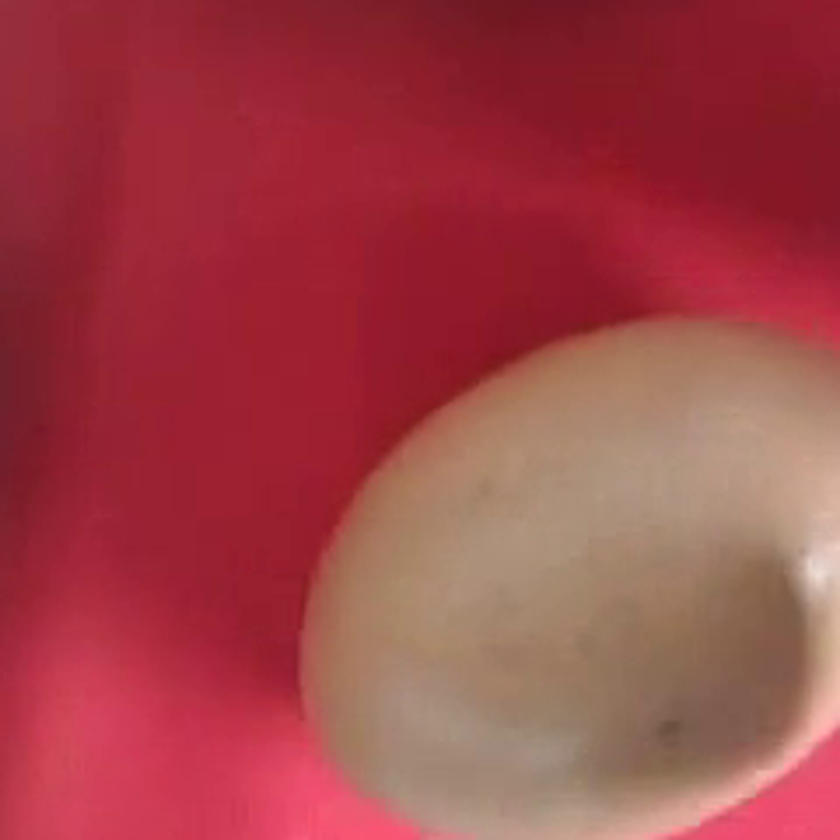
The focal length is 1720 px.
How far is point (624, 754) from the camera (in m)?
0.140
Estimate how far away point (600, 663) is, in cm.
13.8
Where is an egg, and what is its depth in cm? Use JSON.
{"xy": [617, 579], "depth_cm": 13.8}
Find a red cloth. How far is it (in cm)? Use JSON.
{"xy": [407, 36], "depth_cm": 16.5}
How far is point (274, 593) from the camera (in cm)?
17.8
